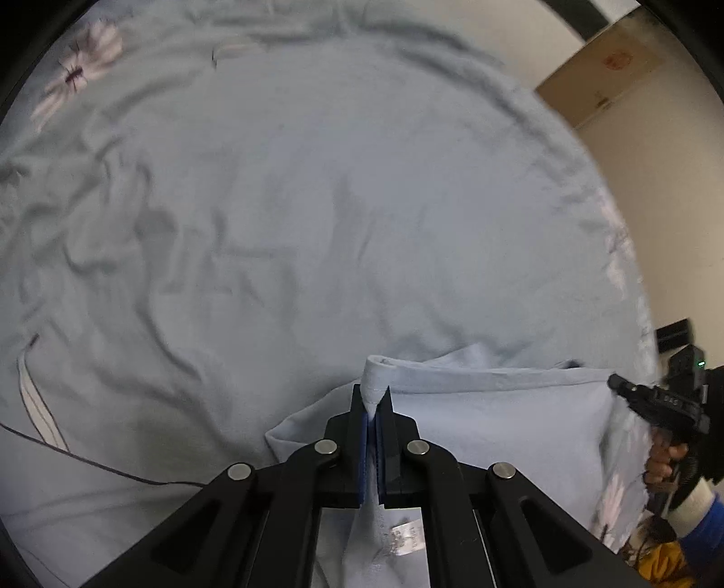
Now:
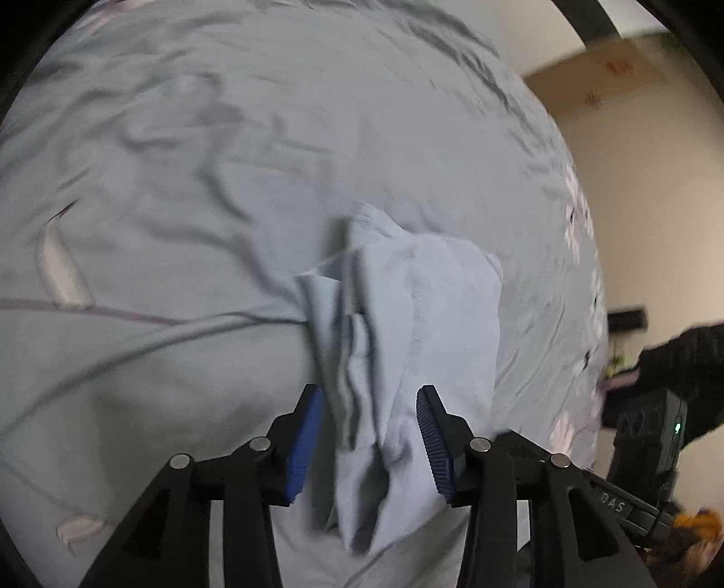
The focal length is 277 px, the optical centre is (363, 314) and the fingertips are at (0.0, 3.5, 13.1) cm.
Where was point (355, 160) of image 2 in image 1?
[330, 256]
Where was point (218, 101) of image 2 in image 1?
[149, 206]
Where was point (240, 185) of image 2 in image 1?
[177, 324]
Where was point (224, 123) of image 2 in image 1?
[157, 235]
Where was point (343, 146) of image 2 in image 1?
[310, 238]
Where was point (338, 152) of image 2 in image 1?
[303, 249]
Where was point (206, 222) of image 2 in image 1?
[150, 373]
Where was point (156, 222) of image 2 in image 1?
[105, 368]
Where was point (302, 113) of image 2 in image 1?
[254, 199]
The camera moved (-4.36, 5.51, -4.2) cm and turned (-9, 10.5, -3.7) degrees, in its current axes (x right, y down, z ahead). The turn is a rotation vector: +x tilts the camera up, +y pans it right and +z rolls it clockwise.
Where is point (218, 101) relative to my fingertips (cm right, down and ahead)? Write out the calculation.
Same point in image 1: (149, 206)
Lens distortion: too large to triangulate
Depth by eye ≈ 12.9 cm
Right of the camera ≈ -10.1 cm
Down from the camera ≈ -14.8 cm
Offset = (right, down, depth) − fingertips = (-10.1, -14.8, 12.9) − (0.0, 3.5, 13.1) = (-10.1, -18.3, -0.2) cm
Is that point where the fingertips would close? no
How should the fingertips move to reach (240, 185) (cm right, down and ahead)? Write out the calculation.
Same point in image 1: (177, 324)
Lens distortion: too large to triangulate
Depth by eye ≈ 14.5 cm
Right of the camera ≈ -7.6 cm
Down from the camera ≈ -7.9 cm
Offset = (right, down, depth) − fingertips = (-7.6, -7.9, 14.5) − (0.0, 3.5, 13.1) = (-7.6, -11.4, 1.4) cm
Is that point where the fingertips would close? no
